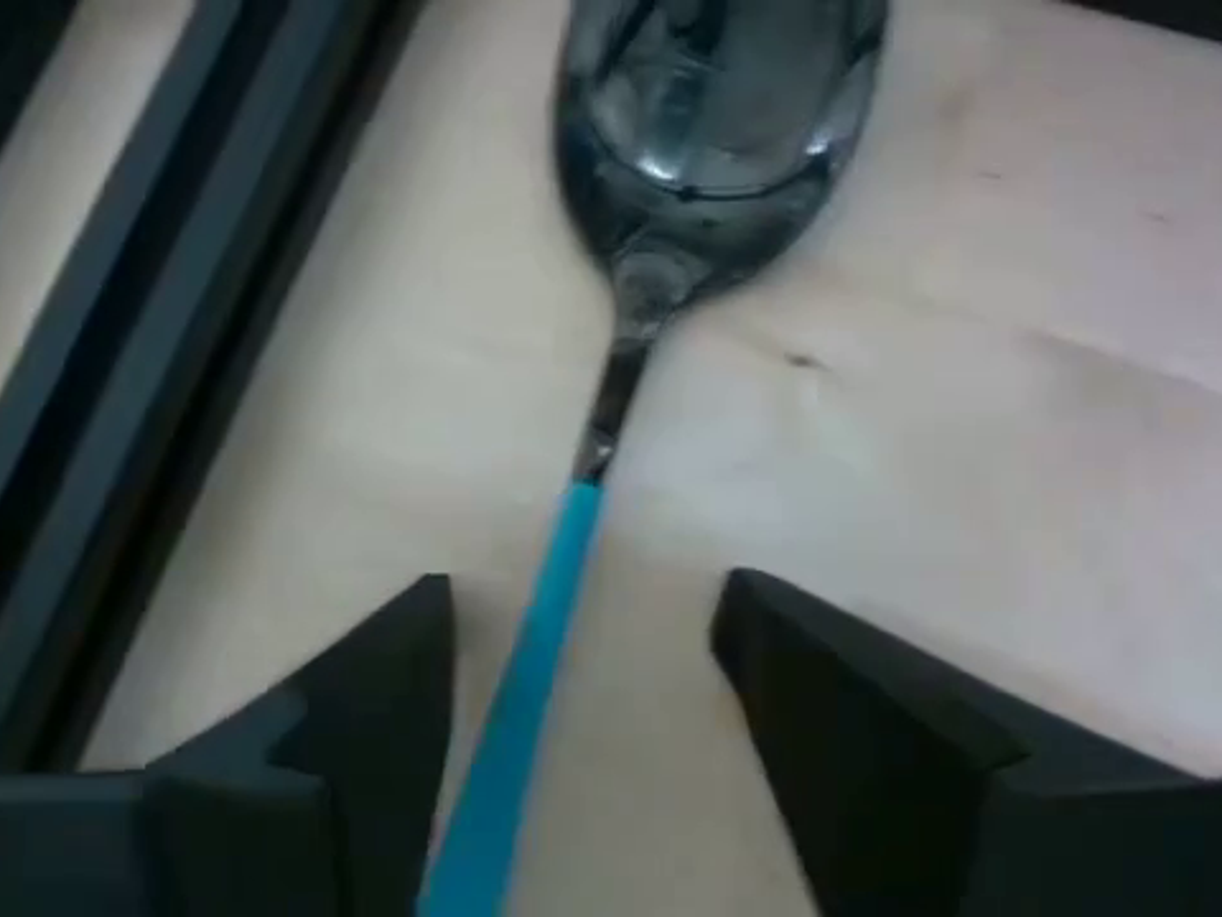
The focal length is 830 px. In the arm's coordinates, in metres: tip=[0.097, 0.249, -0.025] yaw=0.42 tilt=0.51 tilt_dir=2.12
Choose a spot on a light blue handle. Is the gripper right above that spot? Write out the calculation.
Light blue handle: at (538, 648)
Going straight down, the gripper lands at: (594, 611)
Error right in the picture: about -0.007 m
Error up in the picture: about -0.004 m
Picture right, in the arm's axes = (cos(yaw), sin(yaw)) = (cos(0.42), sin(0.42)) = (0.913, 0.408)
Picture up, in the arm's axes = (-sin(yaw), cos(yaw)) = (-0.408, 0.913)
Move = error right * picture right + error up * picture up = -0.007 * (0.913, 0.408) + (-0.004) * (-0.408, 0.913) = (-0.005, -0.007) m
Target = tip + move = (0.097, 0.249) + (-0.005, -0.007) = (0.092, 0.242) m
Distance to move = sqrt((-0.005)^2 + (-0.007)^2) = 0.009 m
Lined up (within 0.02 m)? 0.009 < 0.02, so yes
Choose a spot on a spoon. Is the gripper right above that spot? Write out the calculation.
Spoon: at (612, 406)
Going straight down, the gripper lands at: (594, 611)
Error right in the picture: about 0.002 m
Error up in the picture: about 0.024 m
Picture right, in the arm's axes = (cos(yaw), sin(yaw)) = (cos(0.42), sin(0.42)) = (0.913, 0.408)
Picture up, in the arm's axes = (-sin(yaw), cos(yaw)) = (-0.408, 0.913)
Move = error right * picture right + error up * picture up = 0.002 * (0.913, 0.408) + 0.024 * (-0.408, 0.913) = (-0.008, 0.023) m
Target = tip + move = (0.097, 0.249) + (-0.008, 0.023) = (0.089, 0.272) m
Distance to move = sqrt((-0.008)^2 + 0.023^2) = 0.024 m
Lined up (within 0.02 m)? 0.024 >= 0.02, so no
